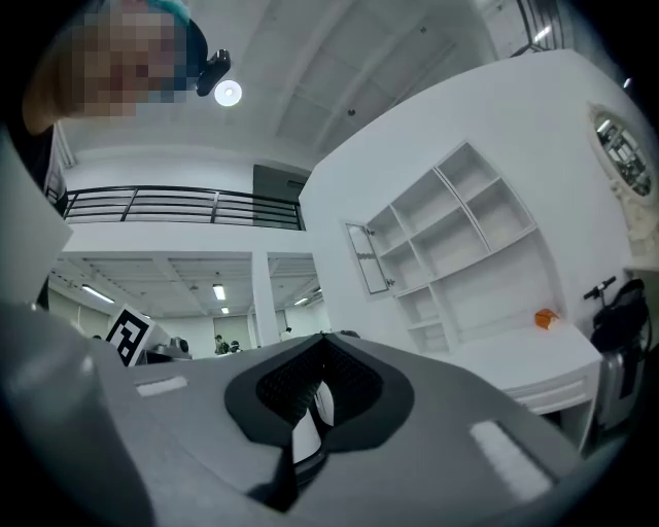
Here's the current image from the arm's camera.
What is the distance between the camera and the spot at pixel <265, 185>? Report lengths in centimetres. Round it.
395 centimetres
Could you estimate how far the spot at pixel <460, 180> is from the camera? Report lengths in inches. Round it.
32 inches
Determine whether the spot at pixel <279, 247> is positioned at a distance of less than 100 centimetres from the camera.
no
